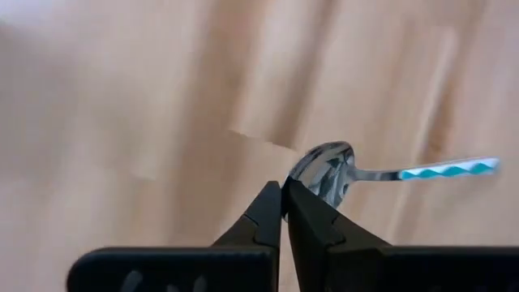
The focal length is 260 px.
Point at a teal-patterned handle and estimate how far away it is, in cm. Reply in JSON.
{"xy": [476, 166], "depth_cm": 18.3}
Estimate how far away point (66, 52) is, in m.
0.167
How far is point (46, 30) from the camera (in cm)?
16.6
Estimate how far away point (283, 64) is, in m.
0.174
